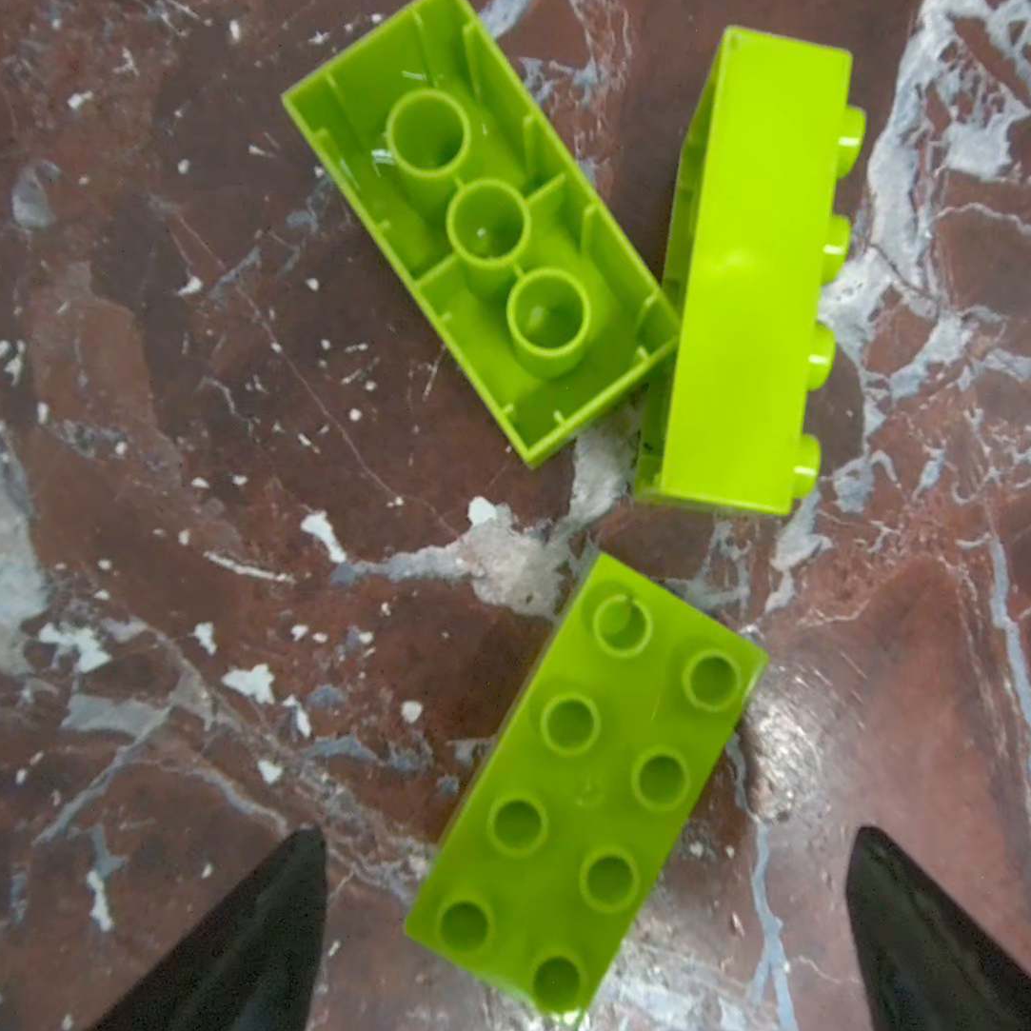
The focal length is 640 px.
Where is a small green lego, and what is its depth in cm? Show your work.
Pixel: (757, 242)
Opposite edges: (722, 508), (786, 39)
Size in the image = √((786 - 722)² + (508 - 39)²) = 473 px
True size ≈ 6.4 cm
Distance from the camera = focal length × true size / size in the image = 640 × 6.4 / 473 = 8.7 cm
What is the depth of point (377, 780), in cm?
11.8
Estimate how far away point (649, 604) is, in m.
0.102
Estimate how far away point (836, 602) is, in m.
0.123
